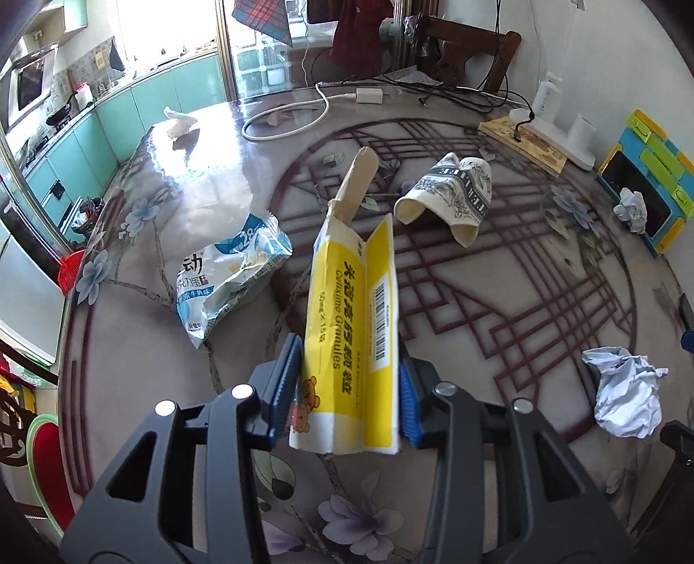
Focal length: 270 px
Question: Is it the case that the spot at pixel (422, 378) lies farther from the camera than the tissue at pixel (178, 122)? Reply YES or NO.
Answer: NO

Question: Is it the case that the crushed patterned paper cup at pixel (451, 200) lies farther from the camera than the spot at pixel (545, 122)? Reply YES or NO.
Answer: NO

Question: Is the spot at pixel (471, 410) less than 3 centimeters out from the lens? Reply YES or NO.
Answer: NO

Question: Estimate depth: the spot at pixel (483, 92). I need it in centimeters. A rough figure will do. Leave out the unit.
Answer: 49

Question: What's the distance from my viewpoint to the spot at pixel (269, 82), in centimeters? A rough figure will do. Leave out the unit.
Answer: 79

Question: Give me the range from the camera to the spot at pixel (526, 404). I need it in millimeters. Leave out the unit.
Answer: 62

